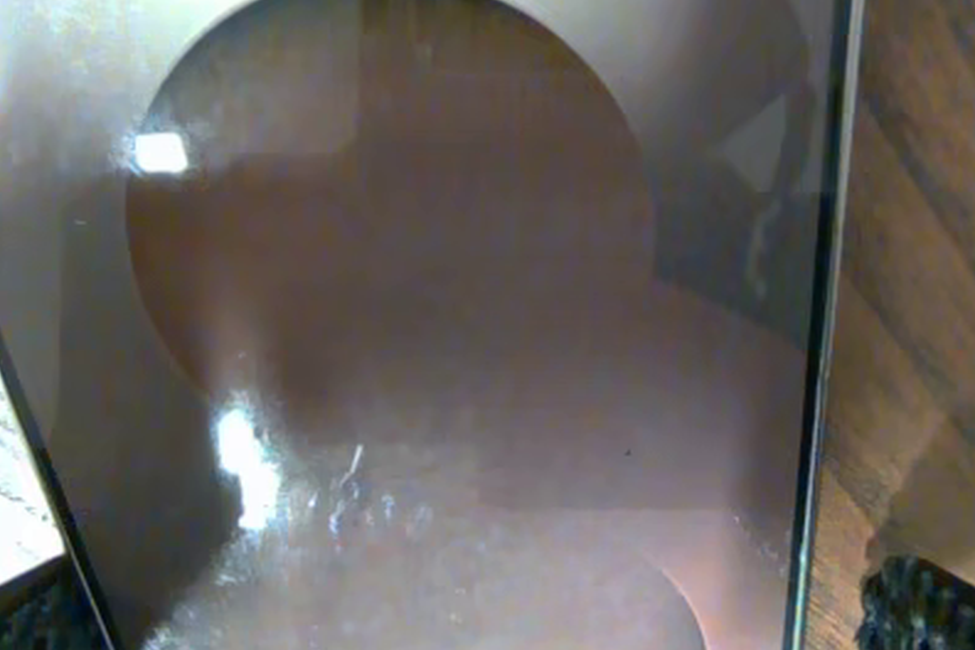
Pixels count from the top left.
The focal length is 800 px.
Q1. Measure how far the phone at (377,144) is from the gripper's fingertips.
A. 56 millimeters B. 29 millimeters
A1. A.

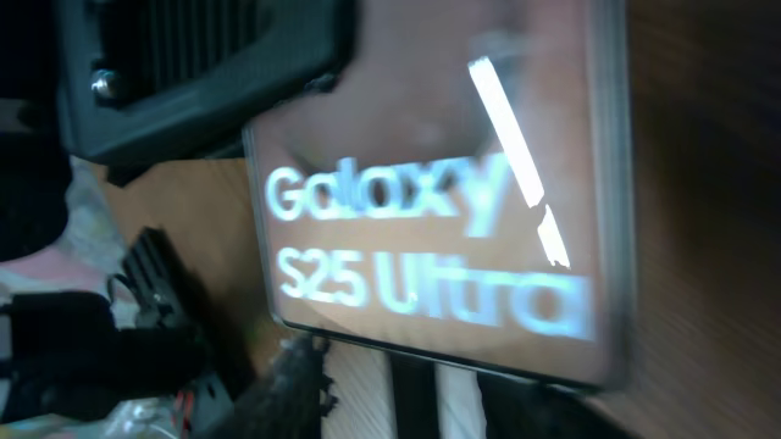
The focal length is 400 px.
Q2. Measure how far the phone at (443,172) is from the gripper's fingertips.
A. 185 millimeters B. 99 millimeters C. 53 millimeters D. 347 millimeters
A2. C.

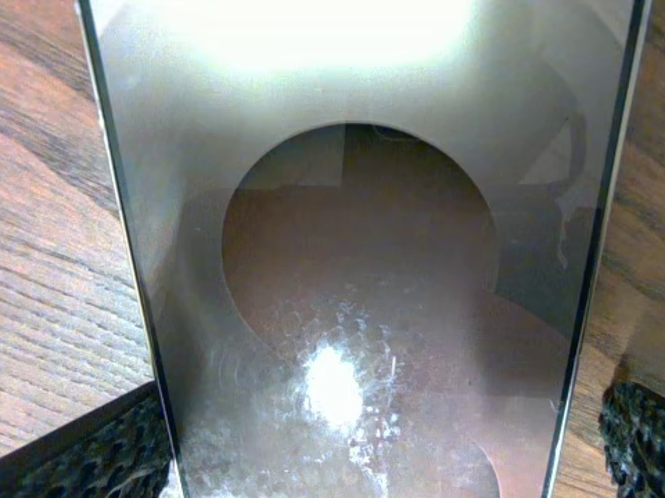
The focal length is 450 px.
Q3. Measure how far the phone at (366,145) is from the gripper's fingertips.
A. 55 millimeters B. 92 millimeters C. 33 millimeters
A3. A.

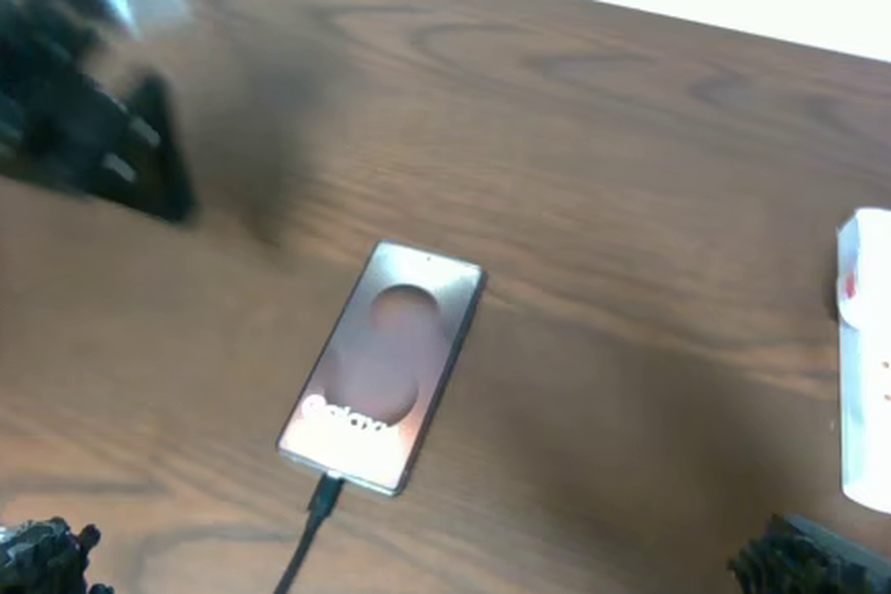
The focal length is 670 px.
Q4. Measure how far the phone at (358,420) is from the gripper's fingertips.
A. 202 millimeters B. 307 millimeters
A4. B.

